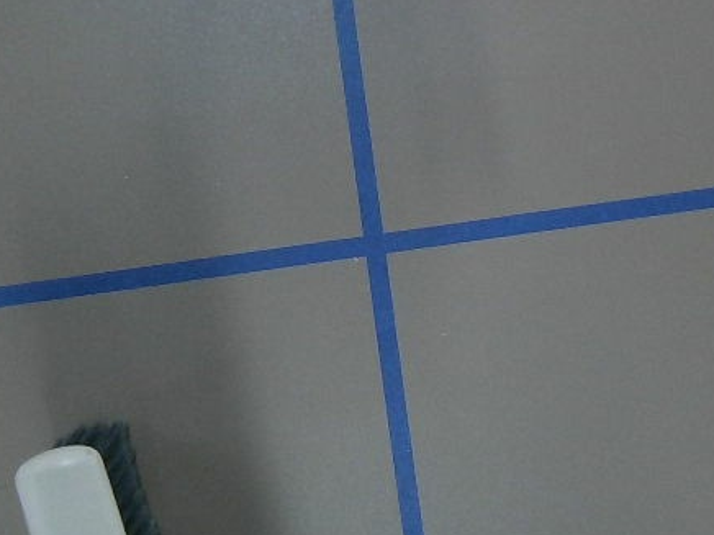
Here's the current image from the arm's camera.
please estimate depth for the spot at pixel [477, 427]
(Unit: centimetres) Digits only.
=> 37
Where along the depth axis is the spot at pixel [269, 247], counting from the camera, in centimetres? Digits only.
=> 37
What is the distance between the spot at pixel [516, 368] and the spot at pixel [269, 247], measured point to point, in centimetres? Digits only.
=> 13
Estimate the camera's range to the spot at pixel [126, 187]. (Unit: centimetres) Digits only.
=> 37
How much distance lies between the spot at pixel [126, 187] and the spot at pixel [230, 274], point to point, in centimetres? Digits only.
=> 7
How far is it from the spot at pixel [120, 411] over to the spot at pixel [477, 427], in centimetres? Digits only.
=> 18
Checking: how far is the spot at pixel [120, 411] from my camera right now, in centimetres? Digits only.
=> 37
